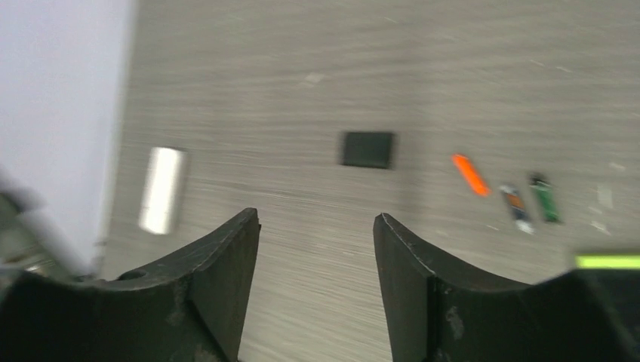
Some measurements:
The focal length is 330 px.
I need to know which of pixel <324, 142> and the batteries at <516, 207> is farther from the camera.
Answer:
Pixel <324, 142>.
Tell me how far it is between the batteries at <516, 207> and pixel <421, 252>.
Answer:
23.7 centimeters.
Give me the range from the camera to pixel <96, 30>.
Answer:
63.8 centimeters.
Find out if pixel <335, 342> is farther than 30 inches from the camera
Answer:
Nope.
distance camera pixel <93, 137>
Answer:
65.4 centimeters.
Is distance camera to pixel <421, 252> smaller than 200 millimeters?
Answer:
Yep.
